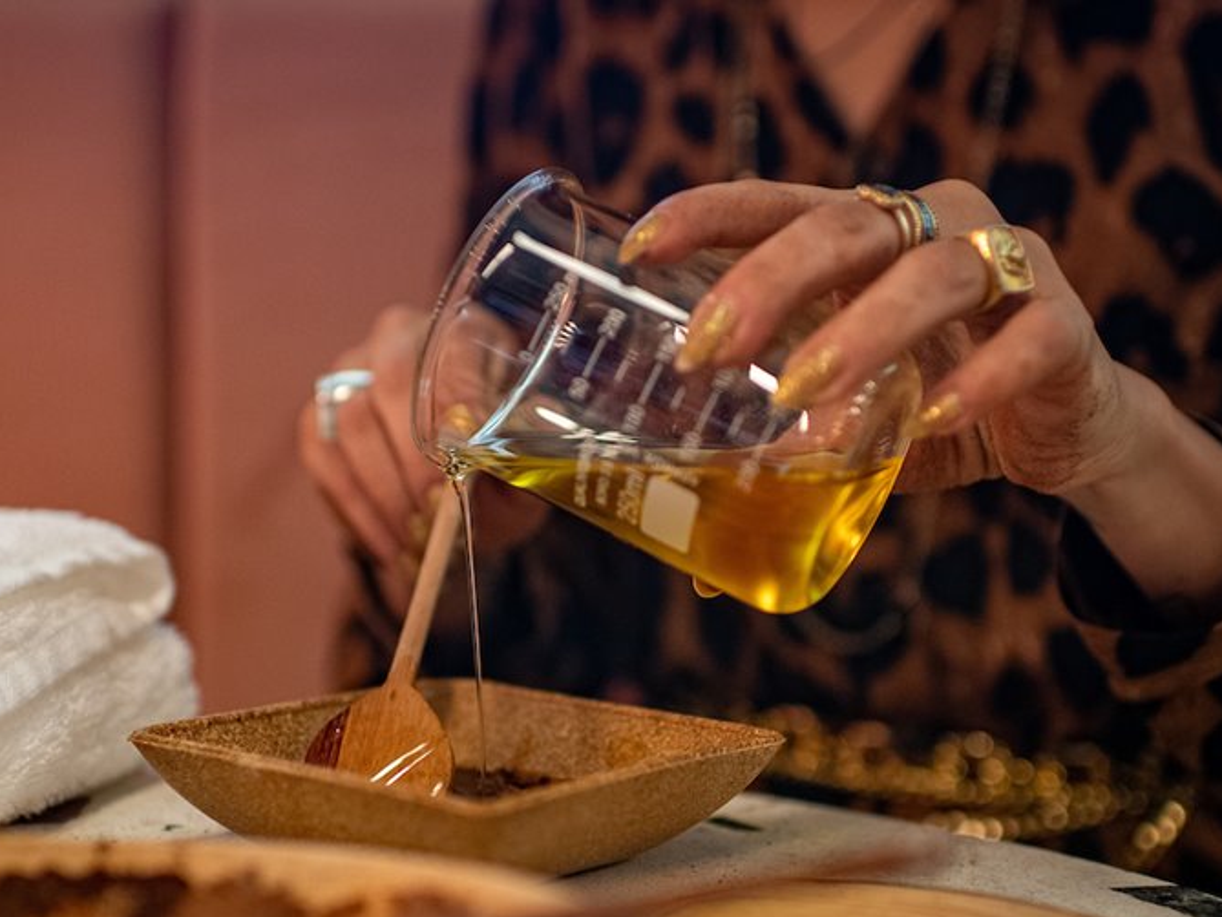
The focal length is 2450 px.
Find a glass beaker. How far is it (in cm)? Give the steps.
Position in the image: (640, 419)
Edges: (446, 284), (866, 536)
Size in the image = sqrt((866 - 446)^2 + (536 - 284)^2) = 490 px
Real size: about 11.0 cm
Distance from the camera = focal length * real size / size in the image = 2450 * 11.0 / 490 = 55.0 cm
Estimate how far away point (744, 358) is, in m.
0.53
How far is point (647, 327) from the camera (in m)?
0.55
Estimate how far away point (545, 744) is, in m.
0.63
